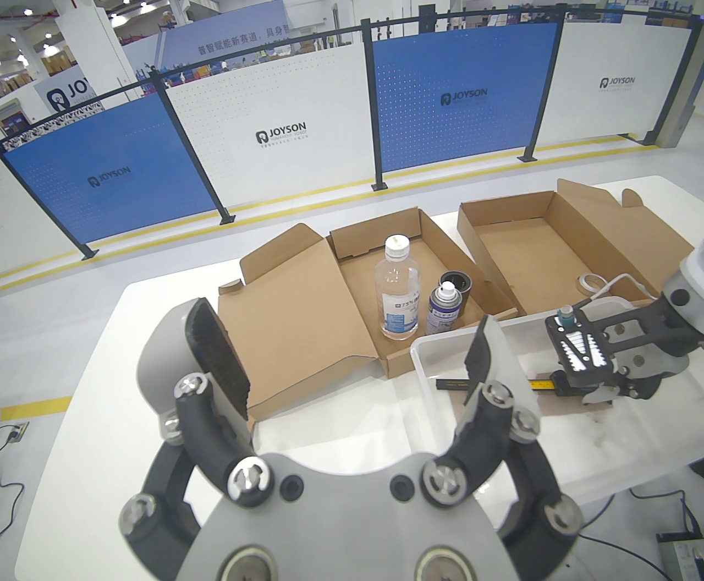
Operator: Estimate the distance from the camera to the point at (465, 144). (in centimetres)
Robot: 232.4
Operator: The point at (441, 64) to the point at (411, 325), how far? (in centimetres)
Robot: 239.4
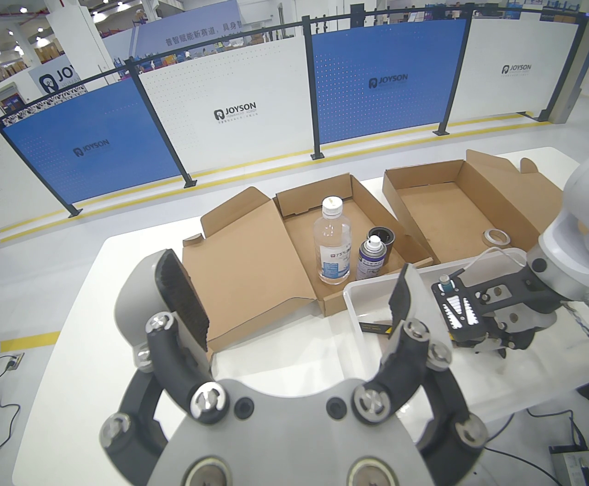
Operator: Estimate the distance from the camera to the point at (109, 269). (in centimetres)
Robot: 57.5
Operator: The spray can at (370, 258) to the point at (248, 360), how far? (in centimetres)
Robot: 27.1
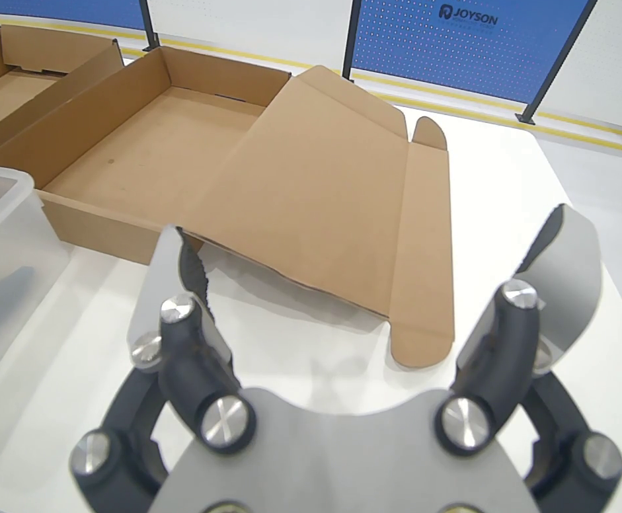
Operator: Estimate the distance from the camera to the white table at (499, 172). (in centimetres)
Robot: 44.9
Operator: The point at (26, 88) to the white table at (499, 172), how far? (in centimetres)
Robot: 75.3
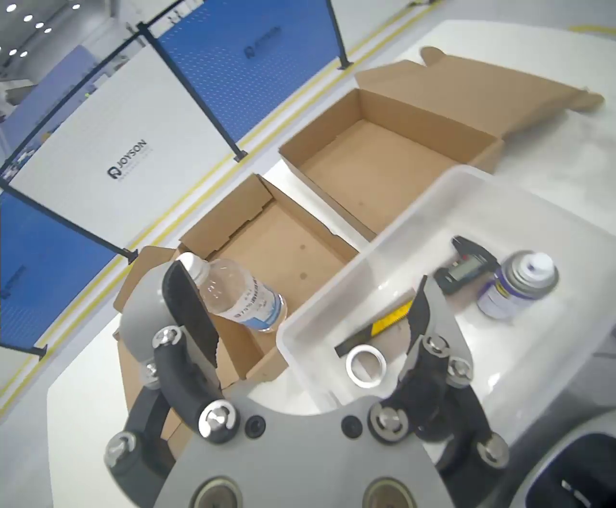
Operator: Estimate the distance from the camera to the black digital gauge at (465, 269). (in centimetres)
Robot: 28.2
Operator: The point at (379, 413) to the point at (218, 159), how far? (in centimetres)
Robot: 258.5
